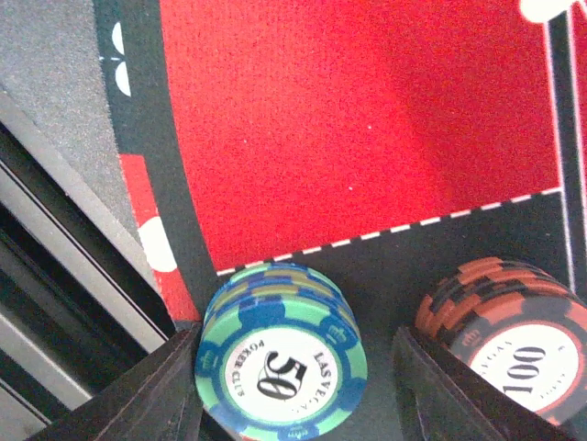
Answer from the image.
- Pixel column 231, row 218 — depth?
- 8.9 centimetres
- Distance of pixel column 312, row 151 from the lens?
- 8.4 centimetres
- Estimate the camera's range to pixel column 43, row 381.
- 10.5 centimetres
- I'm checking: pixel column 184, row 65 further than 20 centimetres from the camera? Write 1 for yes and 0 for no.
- 0
